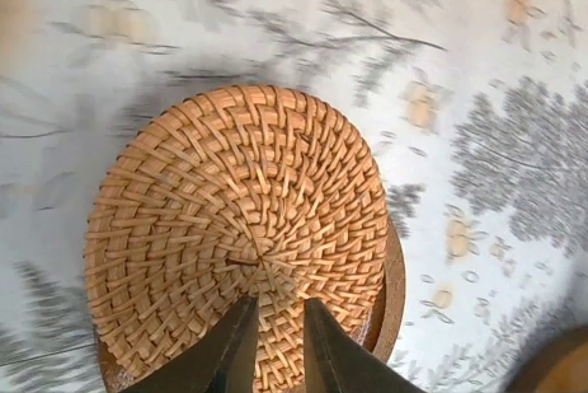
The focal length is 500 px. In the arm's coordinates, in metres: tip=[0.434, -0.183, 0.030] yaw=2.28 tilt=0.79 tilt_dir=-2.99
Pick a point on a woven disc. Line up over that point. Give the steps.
Woven disc: at (248, 192)
Where the gripper would land: (271, 303)
Gap right in the image ~ -0.008 m
Gap up in the image ~ 0.035 m
Image right, in the arm's axes = (cos(yaw), sin(yaw)) = (cos(2.28), sin(2.28)) = (-0.651, 0.759)
Image up, in the arm's axes = (-sin(yaw), cos(yaw)) = (-0.759, -0.651)
Move = gap right * image right + gap up * image up = -0.008 * (-0.651, 0.759) + 0.035 * (-0.759, -0.651) = (-0.021, -0.029) m
Target = tip + move = (0.434, -0.183) + (-0.021, -0.029) = (0.413, -0.212) m
Distance to move = sqrt((-0.021)**2 + (-0.029)**2) = 0.036 m
Already lined up (within 0.02 m)? 0.036 >= 0.02, so no
